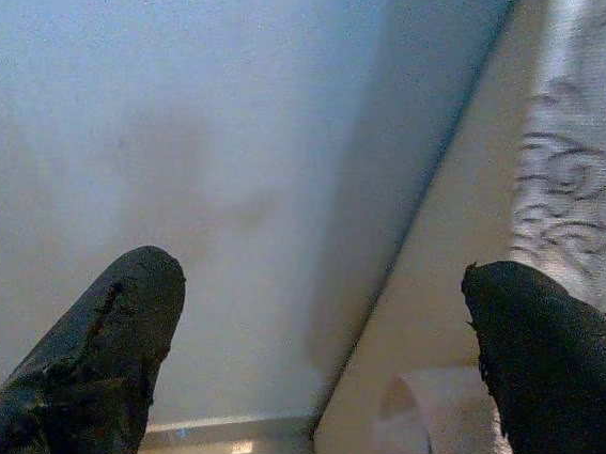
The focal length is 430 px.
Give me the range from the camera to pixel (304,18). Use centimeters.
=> 25
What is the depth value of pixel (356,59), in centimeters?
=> 27
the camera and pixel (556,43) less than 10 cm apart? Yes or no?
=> No
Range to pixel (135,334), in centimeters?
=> 7
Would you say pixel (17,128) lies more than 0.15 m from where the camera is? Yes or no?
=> Yes
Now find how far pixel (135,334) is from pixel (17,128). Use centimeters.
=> 26
